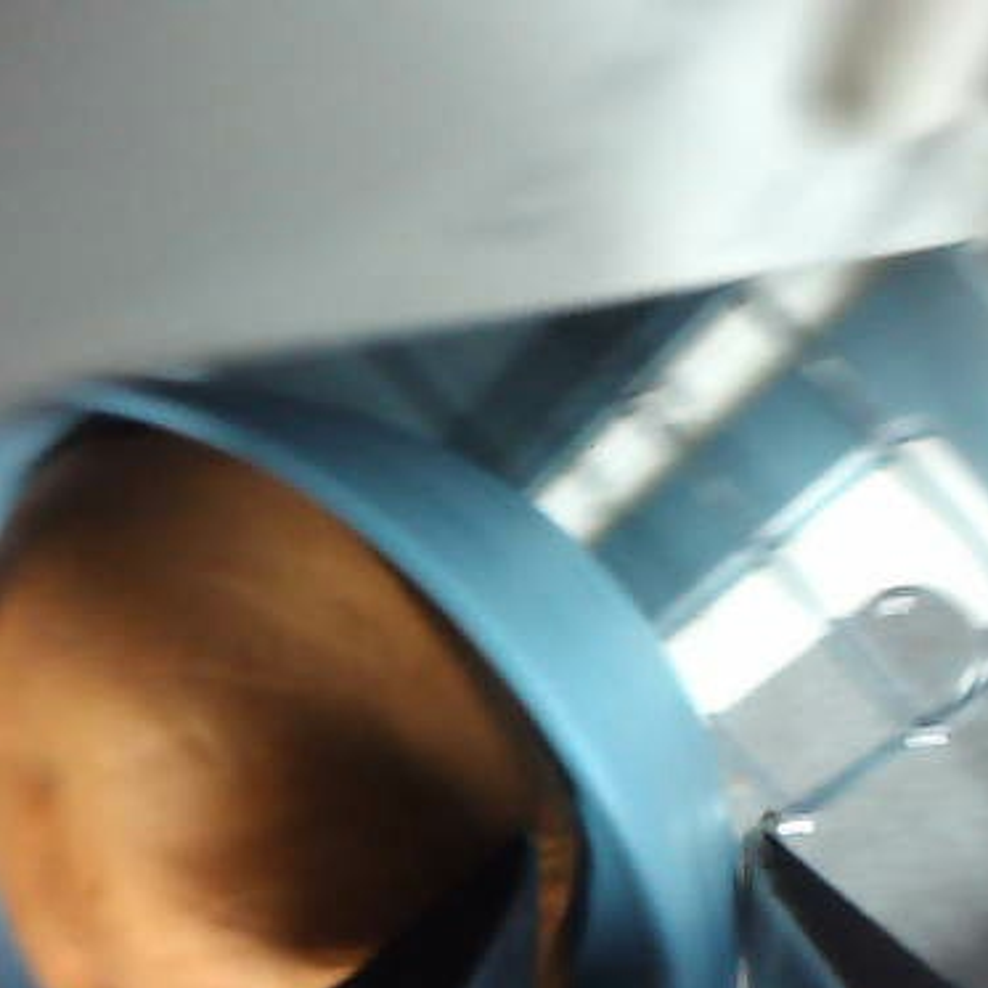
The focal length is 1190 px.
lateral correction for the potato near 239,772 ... left
